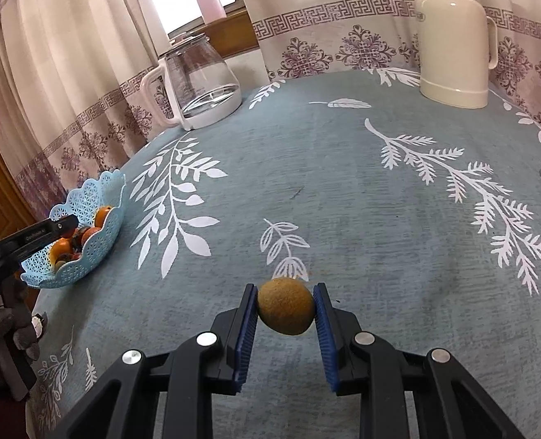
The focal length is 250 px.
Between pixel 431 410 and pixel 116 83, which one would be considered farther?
pixel 116 83

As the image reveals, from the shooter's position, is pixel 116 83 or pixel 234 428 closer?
pixel 234 428

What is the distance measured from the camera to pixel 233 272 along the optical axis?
0.195 meters

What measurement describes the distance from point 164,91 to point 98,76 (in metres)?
0.277

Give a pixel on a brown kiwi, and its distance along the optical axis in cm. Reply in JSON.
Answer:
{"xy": [286, 306], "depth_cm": 10.1}

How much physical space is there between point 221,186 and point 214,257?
0.343 ft

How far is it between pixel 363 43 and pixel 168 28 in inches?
26.35

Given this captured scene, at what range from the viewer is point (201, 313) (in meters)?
0.174

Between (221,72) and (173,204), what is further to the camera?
(221,72)

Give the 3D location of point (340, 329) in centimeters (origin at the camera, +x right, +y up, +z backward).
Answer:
(2.4, -3.8, -7.9)

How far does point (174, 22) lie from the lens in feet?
2.135

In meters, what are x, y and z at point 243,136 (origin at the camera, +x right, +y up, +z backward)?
(-0.040, 0.124, -0.363)

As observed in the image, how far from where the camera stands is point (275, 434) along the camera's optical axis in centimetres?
9.8

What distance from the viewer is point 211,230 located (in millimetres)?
241

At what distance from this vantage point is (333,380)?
0.205ft

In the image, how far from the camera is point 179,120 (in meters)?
0.481

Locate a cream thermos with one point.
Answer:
(452, 38)

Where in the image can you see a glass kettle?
[202, 83]

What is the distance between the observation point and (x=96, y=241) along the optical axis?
225 millimetres

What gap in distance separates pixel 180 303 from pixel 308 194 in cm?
14.9
